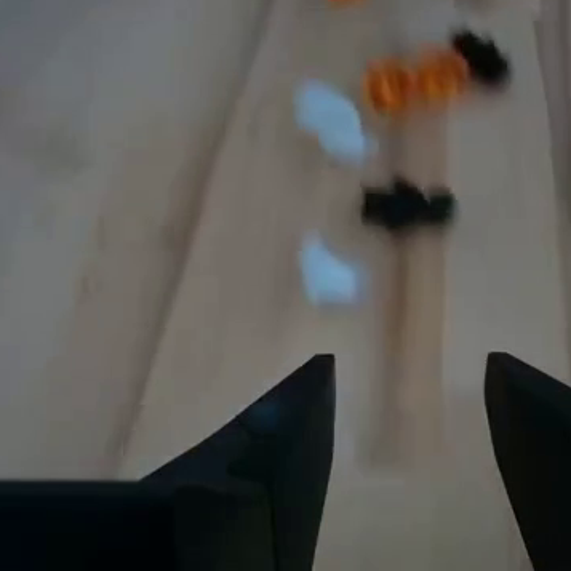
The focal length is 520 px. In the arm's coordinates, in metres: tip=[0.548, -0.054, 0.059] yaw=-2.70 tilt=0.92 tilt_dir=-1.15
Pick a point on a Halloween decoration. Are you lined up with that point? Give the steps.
Halloween decoration: at (389, 87)
Where the gripper would land if lowered vertically: (388, 445)
Gap right in the image ≈ 0.004 m
Gap up in the image ≈ 0.151 m
Image right, in the arm's axes = (cos(yaw), sin(yaw)) = (cos(-2.70), sin(-2.70)) = (-0.904, -0.427)
Image up, in the arm's axes = (-sin(yaw), cos(yaw)) = (0.427, -0.904)
Move = gap right × image right + gap up × image up = 0.004 × (-0.904, -0.427) + 0.151 × (0.427, -0.904) = (0.061, -0.138) m
Target = tip + move = (0.548, -0.054) + (0.061, -0.138) = (0.609, -0.192) m
Distance to move = √(0.061² + (-0.138)²) = 0.151 m
Lined up (within 0.02 m)? 0.151 ≥ 0.02, so no
